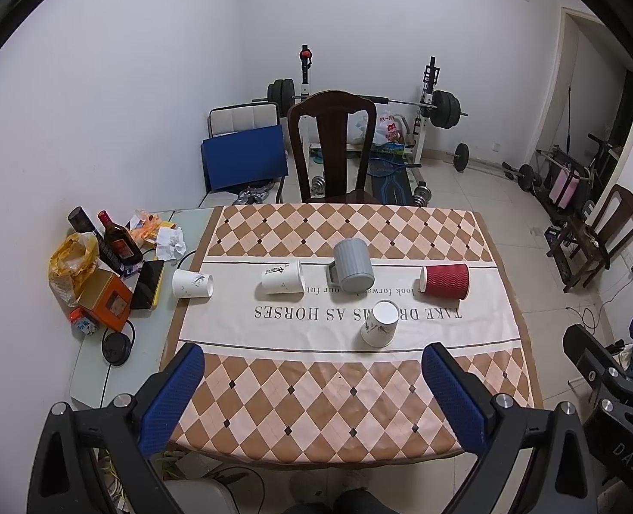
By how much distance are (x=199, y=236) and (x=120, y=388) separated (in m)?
0.484

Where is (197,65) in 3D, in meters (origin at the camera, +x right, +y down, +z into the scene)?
(-0.592, -0.981, 0.978)

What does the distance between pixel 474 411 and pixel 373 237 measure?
663 millimetres

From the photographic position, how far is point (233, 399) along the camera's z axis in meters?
0.444

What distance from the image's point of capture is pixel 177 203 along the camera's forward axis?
1.061m

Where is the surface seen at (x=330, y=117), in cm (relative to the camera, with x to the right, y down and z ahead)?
(6.4, -63.0, 107.5)

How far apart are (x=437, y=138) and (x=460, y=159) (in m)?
0.306

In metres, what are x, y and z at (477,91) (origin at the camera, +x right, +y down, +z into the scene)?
(1.485, -1.533, 1.748)

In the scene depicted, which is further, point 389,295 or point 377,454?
point 389,295

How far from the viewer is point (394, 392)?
45.1cm

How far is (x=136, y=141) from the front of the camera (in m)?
0.699

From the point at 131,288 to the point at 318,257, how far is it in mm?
537

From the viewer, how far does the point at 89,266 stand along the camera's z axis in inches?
19.52

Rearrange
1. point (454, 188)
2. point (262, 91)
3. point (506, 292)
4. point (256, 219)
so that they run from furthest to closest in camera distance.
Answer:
point (454, 188), point (262, 91), point (256, 219), point (506, 292)

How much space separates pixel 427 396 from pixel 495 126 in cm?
274.8

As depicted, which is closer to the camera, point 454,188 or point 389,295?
point 389,295

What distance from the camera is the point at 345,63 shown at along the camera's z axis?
172.6cm

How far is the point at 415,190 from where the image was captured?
6.321 ft

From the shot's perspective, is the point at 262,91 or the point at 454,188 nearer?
the point at 262,91

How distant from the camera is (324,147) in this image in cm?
116.6

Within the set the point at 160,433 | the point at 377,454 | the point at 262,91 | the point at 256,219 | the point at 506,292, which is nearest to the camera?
the point at 160,433

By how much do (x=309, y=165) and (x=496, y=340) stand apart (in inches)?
80.27

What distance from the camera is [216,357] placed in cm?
50.1
